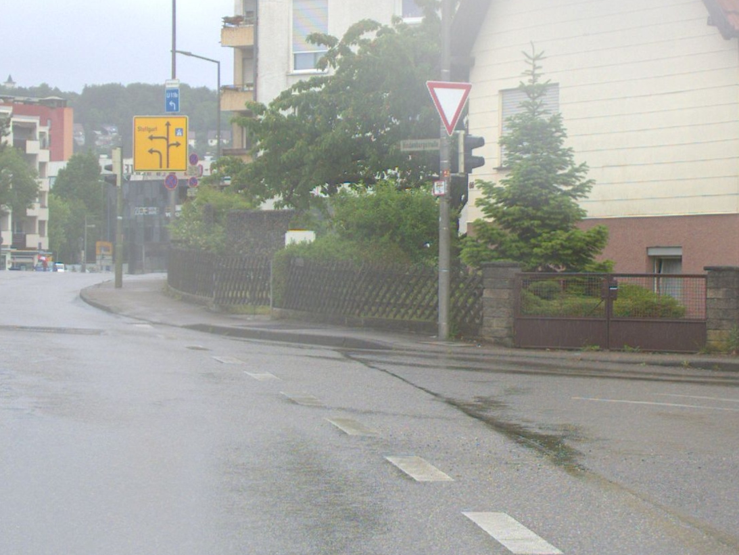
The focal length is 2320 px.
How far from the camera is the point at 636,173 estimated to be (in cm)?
3539

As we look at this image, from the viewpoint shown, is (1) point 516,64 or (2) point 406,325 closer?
(2) point 406,325

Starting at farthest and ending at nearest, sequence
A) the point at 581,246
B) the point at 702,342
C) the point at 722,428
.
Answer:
the point at 581,246 → the point at 702,342 → the point at 722,428

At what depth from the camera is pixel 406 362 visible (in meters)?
27.0

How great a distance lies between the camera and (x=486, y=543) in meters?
11.5

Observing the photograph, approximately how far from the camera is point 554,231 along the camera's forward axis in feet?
106

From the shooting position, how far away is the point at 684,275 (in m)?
29.6

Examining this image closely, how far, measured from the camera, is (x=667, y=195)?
3471 centimetres

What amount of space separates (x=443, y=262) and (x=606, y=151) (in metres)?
3.08

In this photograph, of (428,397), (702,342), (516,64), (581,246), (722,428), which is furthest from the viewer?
(516,64)

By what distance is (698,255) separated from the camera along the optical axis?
34148mm

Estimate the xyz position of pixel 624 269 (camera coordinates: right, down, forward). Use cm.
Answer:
(351, -11, 3197)

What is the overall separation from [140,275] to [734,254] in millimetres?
20582

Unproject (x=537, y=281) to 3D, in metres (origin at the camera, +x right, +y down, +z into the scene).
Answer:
(2.25, 0.06, 31.19)

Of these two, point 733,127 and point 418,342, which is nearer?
point 418,342

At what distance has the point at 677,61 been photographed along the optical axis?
34489 mm

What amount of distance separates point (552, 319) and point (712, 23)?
5.73 metres

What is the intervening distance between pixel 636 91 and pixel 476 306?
5.33 m

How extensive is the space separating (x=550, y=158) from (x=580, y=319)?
2685 millimetres

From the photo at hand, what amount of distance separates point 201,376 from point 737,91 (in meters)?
12.9

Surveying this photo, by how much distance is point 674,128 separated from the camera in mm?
34589

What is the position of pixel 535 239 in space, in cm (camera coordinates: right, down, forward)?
(229, -52, 3213)

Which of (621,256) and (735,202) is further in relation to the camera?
(621,256)
